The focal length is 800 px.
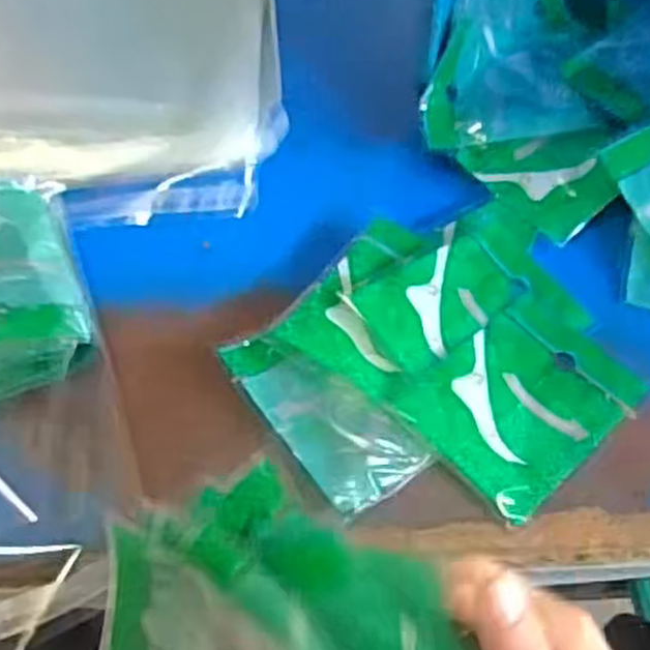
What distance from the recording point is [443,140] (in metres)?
0.591

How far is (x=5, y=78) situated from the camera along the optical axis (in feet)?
2.913

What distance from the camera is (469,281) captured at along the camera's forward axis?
1.729ft

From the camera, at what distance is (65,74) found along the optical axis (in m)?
0.941

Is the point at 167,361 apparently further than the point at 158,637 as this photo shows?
Yes

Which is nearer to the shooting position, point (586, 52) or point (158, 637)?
point (158, 637)

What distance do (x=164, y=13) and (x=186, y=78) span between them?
0.265 ft

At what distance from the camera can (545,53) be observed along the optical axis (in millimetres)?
616

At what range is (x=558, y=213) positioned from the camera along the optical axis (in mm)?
566

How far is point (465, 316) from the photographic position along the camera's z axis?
0.513m

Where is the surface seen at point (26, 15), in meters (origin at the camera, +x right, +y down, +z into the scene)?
(-0.317, -0.330, 0.882)

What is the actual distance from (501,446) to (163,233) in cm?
26.9

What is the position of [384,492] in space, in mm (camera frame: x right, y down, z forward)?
(33, 93, 443)

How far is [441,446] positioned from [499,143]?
0.826 feet

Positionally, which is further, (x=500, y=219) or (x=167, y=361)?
(x=500, y=219)

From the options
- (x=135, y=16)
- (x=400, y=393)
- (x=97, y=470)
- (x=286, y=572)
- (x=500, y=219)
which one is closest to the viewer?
(x=286, y=572)

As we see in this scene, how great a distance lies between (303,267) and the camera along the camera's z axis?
56.0cm

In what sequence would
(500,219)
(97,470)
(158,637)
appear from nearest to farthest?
(158,637) → (97,470) → (500,219)

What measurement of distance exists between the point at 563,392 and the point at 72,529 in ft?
0.951

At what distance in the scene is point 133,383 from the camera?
0.479m

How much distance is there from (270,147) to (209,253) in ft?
0.346

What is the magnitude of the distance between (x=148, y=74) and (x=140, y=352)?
0.621 meters

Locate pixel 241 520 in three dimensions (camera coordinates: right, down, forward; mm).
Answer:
(-35, 82, 340)
